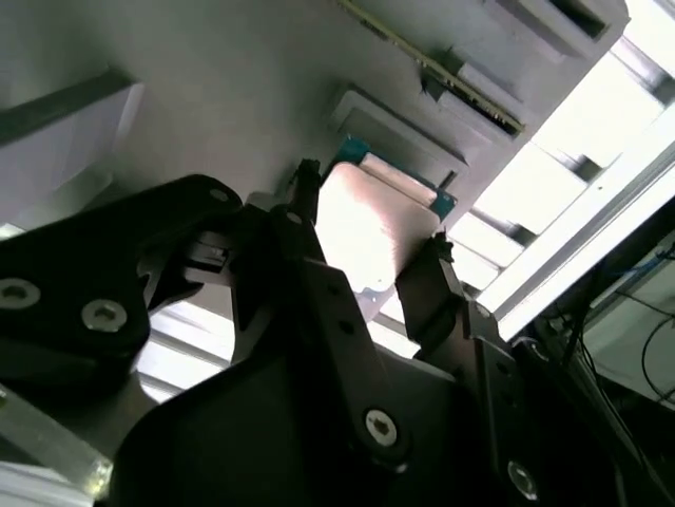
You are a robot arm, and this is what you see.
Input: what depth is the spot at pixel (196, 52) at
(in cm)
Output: 15.4 cm
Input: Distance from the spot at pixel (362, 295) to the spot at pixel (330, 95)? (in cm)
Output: 7.8 cm
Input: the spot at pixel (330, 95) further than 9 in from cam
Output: nope
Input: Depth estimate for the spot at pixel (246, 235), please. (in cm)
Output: 10.7 cm
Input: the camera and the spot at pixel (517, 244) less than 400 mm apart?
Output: yep
